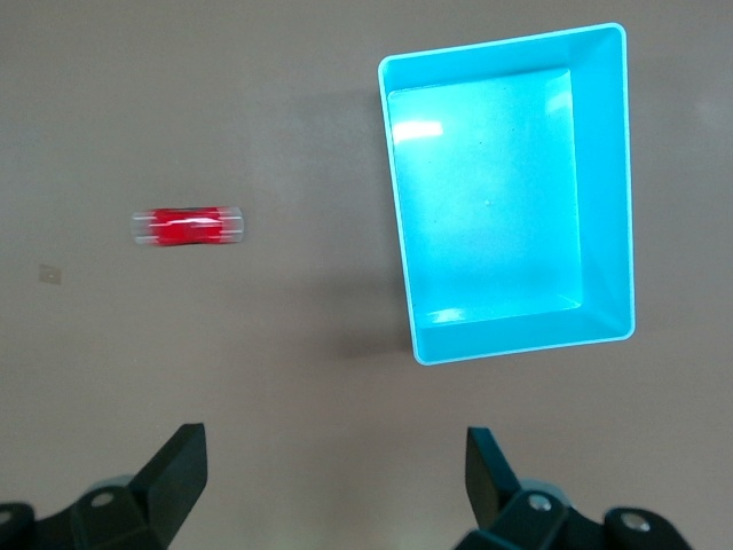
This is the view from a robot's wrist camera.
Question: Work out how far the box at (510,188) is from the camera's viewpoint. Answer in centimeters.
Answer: roughly 54.6 cm

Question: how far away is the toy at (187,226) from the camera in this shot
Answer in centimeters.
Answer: roughly 55.3 cm

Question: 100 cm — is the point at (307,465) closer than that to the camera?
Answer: yep

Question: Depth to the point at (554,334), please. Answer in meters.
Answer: roughly 0.513 m

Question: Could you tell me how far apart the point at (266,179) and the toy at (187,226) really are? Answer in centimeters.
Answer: roughly 11.6 cm

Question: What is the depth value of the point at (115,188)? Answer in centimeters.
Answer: roughly 55.0 cm

